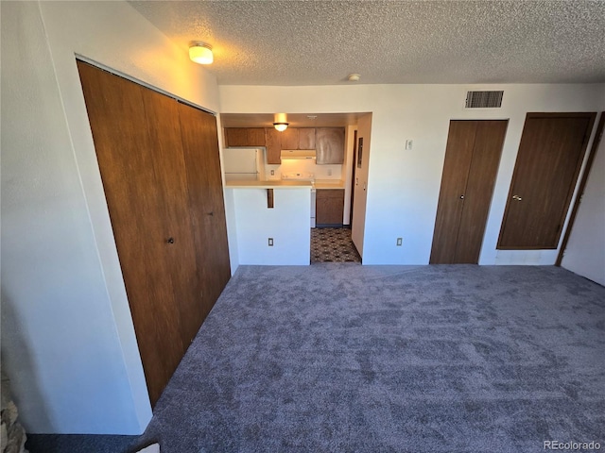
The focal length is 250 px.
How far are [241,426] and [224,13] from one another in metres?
2.34

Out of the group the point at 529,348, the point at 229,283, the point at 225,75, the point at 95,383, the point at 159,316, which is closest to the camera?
the point at 95,383

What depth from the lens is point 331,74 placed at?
2.47 metres

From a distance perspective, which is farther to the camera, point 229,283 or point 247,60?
point 229,283

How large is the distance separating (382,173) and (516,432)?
254cm

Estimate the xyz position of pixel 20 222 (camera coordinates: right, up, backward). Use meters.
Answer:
(-1.17, 0.02, -1.05)

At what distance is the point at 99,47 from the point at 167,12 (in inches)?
18.3

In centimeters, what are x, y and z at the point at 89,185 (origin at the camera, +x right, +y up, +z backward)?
(-92, 18, -109)

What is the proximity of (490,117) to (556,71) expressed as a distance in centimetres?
65

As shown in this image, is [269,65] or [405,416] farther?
[269,65]

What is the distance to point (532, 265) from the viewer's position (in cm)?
350

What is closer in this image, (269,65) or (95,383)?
(95,383)

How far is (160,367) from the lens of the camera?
1.65 m

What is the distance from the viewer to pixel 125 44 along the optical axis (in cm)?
132

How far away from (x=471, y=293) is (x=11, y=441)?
3.62 meters

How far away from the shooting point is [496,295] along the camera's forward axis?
2.77 meters

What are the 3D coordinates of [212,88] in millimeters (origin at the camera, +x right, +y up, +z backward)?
(-931, 1428, -2607)

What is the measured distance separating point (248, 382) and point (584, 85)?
4604 mm

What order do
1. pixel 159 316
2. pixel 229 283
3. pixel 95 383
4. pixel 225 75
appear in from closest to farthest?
pixel 95 383
pixel 159 316
pixel 225 75
pixel 229 283

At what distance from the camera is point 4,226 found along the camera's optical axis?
3.40 ft

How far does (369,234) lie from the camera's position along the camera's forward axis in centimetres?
344

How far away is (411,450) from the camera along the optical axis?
1.35m

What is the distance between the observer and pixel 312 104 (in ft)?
9.82
